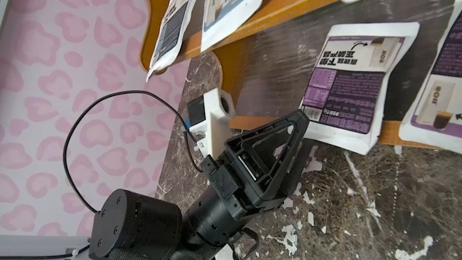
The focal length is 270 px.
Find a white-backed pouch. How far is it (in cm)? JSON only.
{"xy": [363, 50], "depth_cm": 26.7}
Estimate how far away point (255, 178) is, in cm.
24.7
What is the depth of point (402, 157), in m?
0.253
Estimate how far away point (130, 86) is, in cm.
72.3
